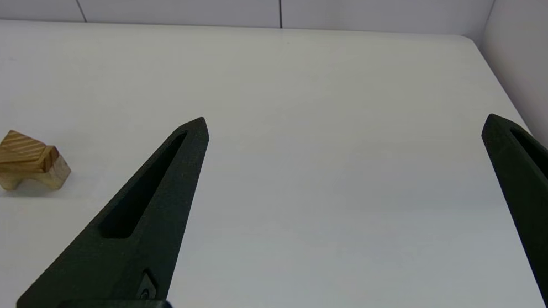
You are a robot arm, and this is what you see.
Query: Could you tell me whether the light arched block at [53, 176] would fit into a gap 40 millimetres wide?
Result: no
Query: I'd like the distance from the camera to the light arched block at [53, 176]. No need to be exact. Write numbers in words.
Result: three hundred seventy-nine millimetres
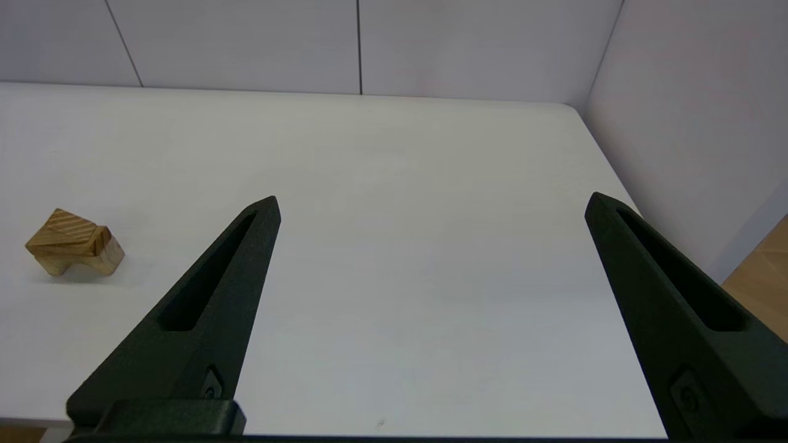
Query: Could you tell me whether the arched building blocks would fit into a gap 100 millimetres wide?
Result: yes
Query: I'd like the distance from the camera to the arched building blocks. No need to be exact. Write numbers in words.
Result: three hundred seventy-three millimetres
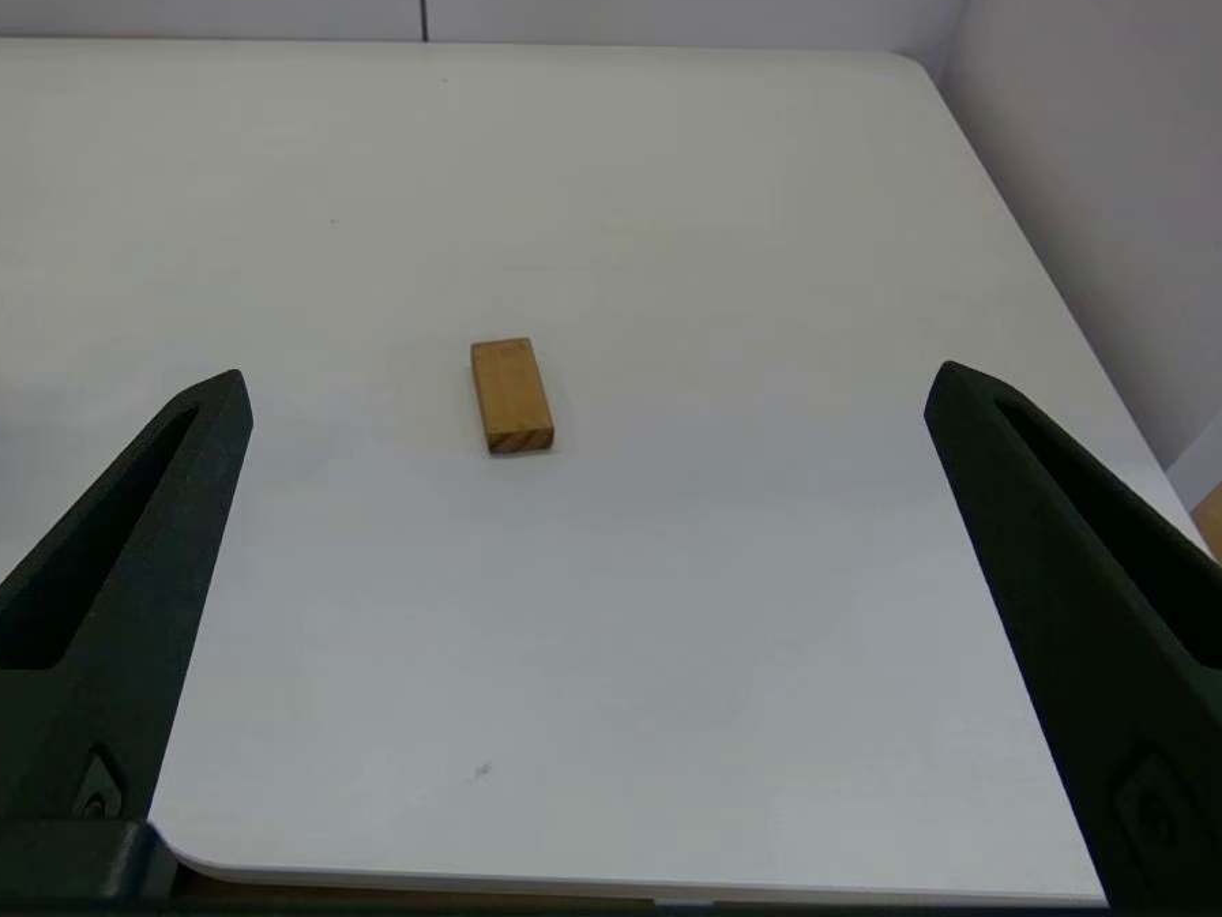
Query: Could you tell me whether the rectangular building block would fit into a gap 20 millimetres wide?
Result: no
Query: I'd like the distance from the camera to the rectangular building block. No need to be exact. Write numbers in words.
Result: three hundred ninety-nine millimetres
